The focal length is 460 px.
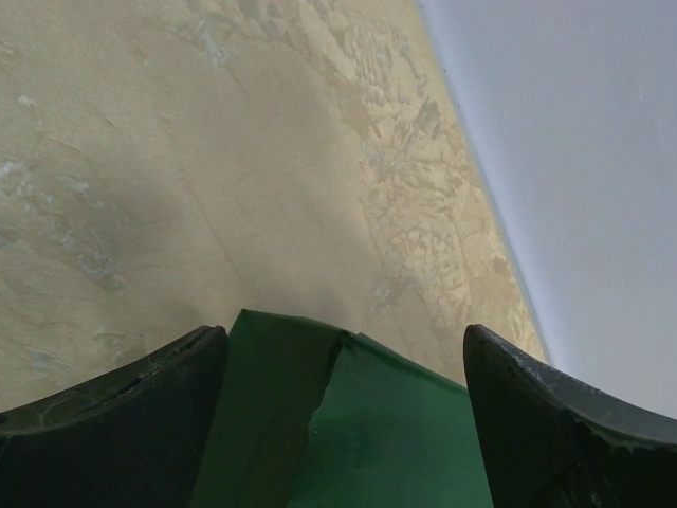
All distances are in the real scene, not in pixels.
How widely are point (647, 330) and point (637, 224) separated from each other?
96 millimetres

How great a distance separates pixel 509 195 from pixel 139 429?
0.312 m

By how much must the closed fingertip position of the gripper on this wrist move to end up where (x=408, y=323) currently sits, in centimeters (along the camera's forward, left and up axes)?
(13.0, -4.2, -1.7)

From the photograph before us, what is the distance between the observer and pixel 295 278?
22.7 centimetres

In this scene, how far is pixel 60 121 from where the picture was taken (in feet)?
0.542

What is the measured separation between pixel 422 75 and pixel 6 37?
20.4 cm

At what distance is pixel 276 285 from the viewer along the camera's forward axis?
0.220 metres

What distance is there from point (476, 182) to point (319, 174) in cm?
13.4

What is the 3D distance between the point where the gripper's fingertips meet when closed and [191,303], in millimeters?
79

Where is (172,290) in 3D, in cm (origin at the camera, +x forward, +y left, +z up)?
(19.1, 6.8, -1.5)

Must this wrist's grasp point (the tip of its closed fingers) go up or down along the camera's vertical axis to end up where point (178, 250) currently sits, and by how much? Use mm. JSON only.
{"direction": "up", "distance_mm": 27}

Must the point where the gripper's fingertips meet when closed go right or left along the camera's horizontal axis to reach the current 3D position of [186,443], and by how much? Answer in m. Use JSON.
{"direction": "left", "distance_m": 0.040}

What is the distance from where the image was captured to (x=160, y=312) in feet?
0.617

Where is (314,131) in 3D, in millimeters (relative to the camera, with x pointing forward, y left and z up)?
(230, 12, 61)

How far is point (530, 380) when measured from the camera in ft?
0.302

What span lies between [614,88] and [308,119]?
0.175 metres

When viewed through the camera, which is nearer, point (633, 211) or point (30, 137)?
point (30, 137)

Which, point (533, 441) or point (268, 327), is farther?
point (268, 327)

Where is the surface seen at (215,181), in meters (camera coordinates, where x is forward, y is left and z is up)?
(0.200, 0.053, 0.031)

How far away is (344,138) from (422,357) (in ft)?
0.470

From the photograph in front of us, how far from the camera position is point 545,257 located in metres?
0.356

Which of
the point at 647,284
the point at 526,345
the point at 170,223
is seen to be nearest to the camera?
the point at 170,223

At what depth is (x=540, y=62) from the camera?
0.269 meters

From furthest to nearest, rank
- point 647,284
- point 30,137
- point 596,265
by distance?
point 596,265 > point 647,284 > point 30,137

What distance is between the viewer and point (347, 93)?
242 millimetres

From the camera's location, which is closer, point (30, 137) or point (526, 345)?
point (30, 137)

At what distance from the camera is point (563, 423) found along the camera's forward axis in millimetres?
73
